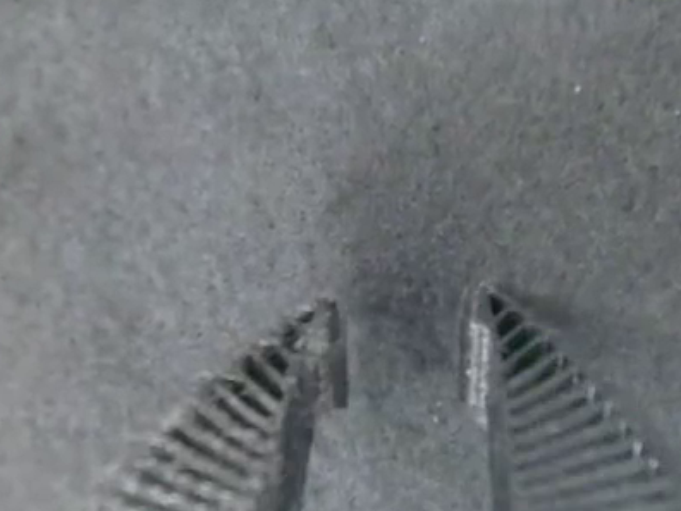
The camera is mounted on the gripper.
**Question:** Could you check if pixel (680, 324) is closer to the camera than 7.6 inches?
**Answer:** yes

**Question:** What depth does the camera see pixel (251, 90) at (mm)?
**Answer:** around 132 millimetres

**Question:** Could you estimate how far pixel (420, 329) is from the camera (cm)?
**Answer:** around 13.9 centimetres

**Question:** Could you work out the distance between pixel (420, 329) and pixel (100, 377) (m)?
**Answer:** around 0.059 metres

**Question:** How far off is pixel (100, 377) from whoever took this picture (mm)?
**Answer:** around 148 millimetres

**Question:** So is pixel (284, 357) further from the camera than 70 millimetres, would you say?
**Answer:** yes

